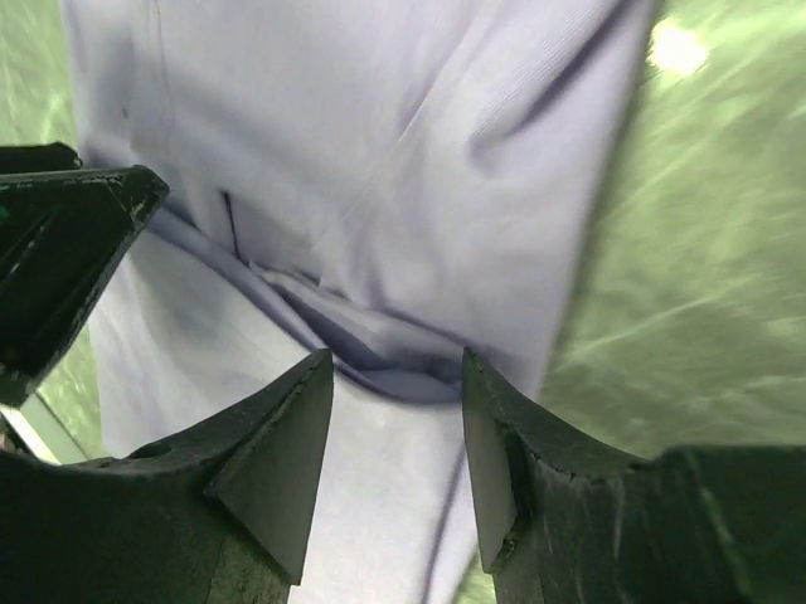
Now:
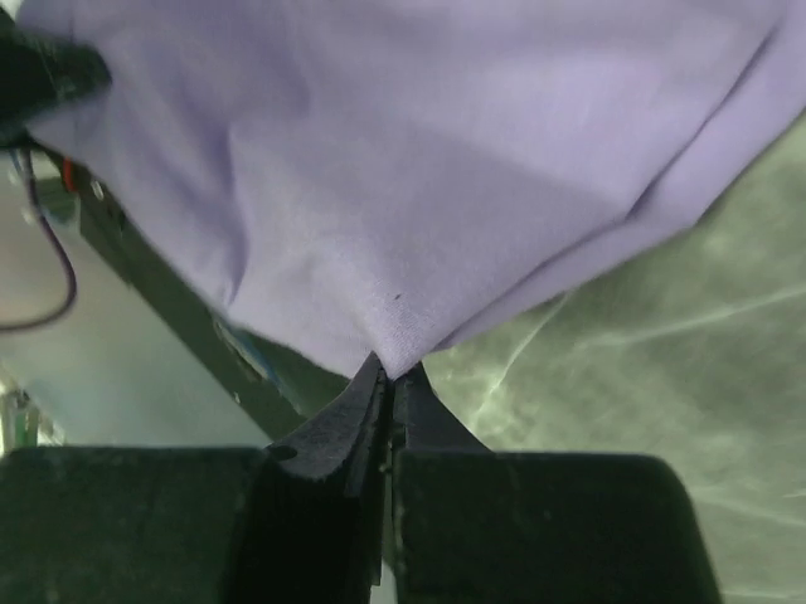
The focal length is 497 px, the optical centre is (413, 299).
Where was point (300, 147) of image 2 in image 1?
out of view
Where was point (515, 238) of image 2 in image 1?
out of view
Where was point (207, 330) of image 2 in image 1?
out of view
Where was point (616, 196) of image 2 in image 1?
out of view
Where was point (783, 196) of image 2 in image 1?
out of view
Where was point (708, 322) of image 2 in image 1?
out of view
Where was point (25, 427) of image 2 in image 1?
out of view
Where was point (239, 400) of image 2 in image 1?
out of view
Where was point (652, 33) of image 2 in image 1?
out of view
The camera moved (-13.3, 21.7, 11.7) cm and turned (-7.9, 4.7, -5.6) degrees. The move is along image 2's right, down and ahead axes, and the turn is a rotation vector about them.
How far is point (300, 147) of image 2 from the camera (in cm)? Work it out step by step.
Match in image 1: out of view, so can't triangulate
Estimated depth ≈ 20.4 cm
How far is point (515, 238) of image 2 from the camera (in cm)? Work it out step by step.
Match in image 1: out of view, so can't triangulate
Estimated depth ≈ 17.4 cm
